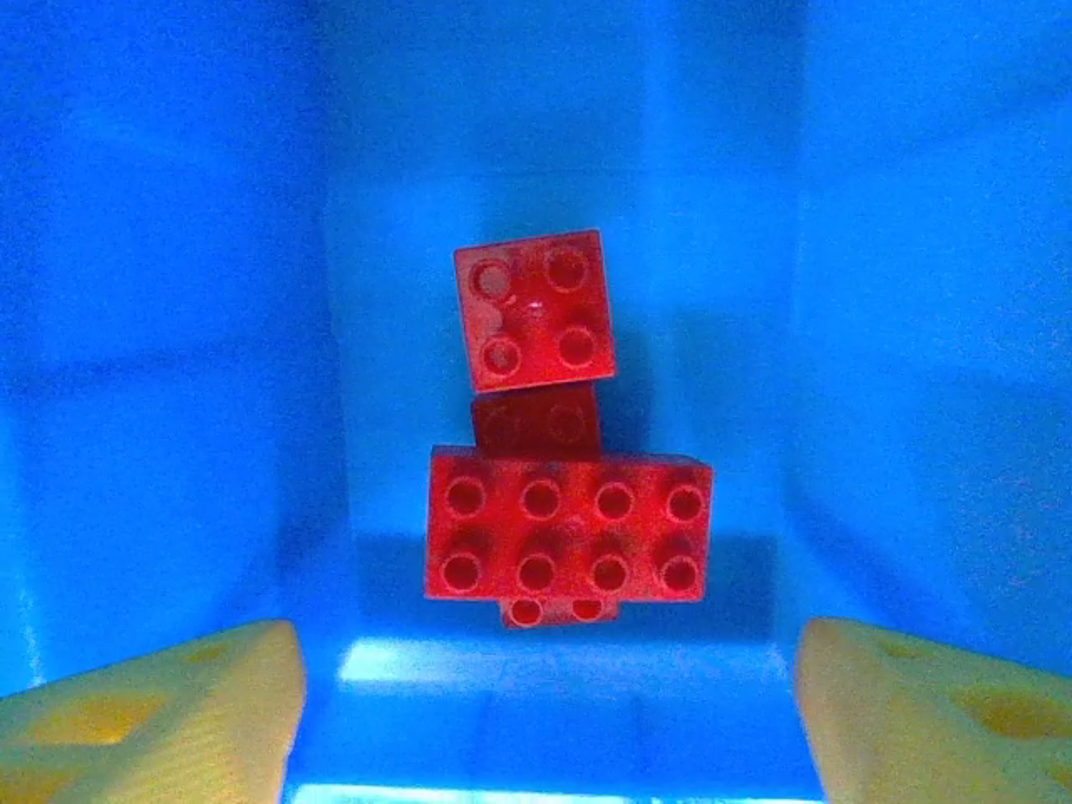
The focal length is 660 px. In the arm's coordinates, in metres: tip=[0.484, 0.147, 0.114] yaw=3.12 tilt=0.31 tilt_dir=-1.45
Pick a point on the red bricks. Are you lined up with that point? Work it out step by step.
Red bricks: pixel (568, 525)
Where the gripper would land: (557, 529)
Gap right in the picture ~ 0.002 m
Gap up in the picture ~ 0.001 m
Picture right, in the arm's axes = (cos(yaw), sin(yaw)) = (cos(3.12), sin(3.12)) = (-1.000, 0.022)
Picture up, in the arm's axes = (-sin(yaw), cos(yaw)) = (-0.022, -1.000)
Move = gap right * picture right + gap up * picture up = 0.002 * (-1.000, 0.022) + 0.001 * (-0.022, -1.000) = (-0.002, -0.001) m
Target = tip + move = (0.484, 0.147) + (-0.002, -0.001) = (0.482, 0.146) m
Length of the move = sqrt((-0.002)**2 + (-0.001)**2) = 0.002 m
Lined up (within 0.02 m)? 0.002 < 0.02, so yes
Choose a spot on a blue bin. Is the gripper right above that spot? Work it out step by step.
Blue bin: pixel (153, 335)
Where the gripper would land: (557, 529)
Gap right in the picture ~ -0.068 m
Gap up in the picture ~ 0.045 m
Picture right, in the arm's axes = (cos(yaw), sin(yaw)) = (cos(3.12), sin(3.12)) = (-1.000, 0.022)
Picture up, in the arm's axes = (-sin(yaw), cos(yaw)) = (-0.022, -1.000)
Move = gap right * picture right + gap up * picture up = -0.068 * (-1.000, 0.022) + 0.045 * (-0.022, -1.000) = (0.067, -0.046) m
Target = tip + move = (0.484, 0.147) + (0.067, -0.046) = (0.551, 0.101) m
Length of the move = sqrt(0.067**2 + (-0.046)**2) = 0.081 m
Lined up (within 0.02 m)? 0.081 >= 0.02, so no
